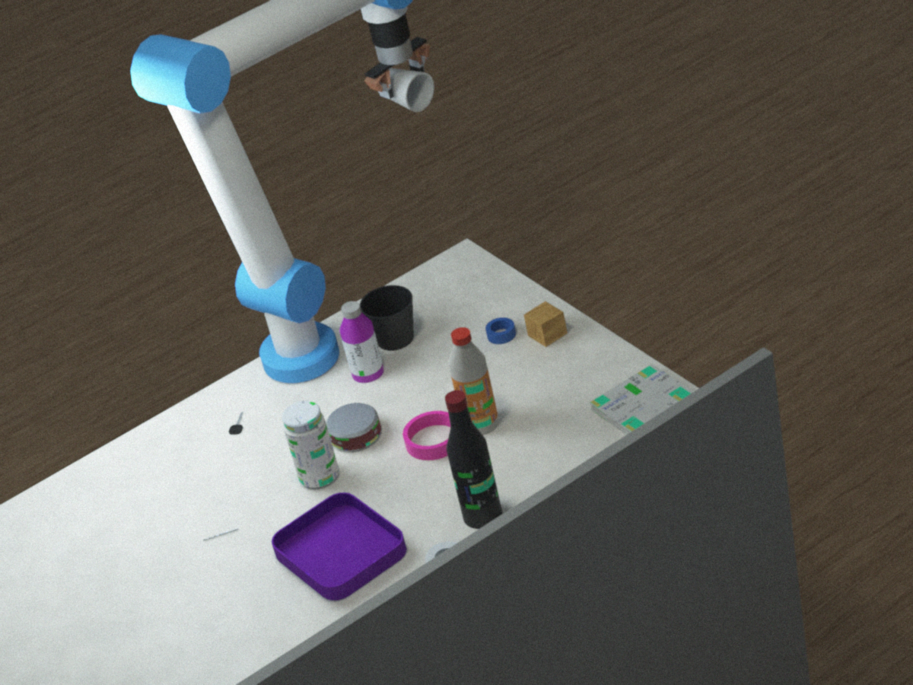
In the real scene, the jar at pixel (x=310, y=444) and pixel (x=282, y=219) are separated by 7.1 feet, point to point.
Of pixel (x=282, y=219) and the jar at pixel (x=310, y=444), the more remote from the camera is pixel (x=282, y=219).
Of pixel (x=818, y=90) and the cup at pixel (x=411, y=88), the shallower in depth is the cup at pixel (x=411, y=88).
The distance of the cup at pixel (x=411, y=88) from pixel (x=282, y=33) is about 1.4 feet.
Relative to the camera, pixel (x=379, y=565) sits at a depth of 10.0 feet.
Looking through the camera, the tray at pixel (x=338, y=546) is about 10.2 feet away.
Out of pixel (x=373, y=326) and pixel (x=263, y=327), the one further from the camera is pixel (x=263, y=327).
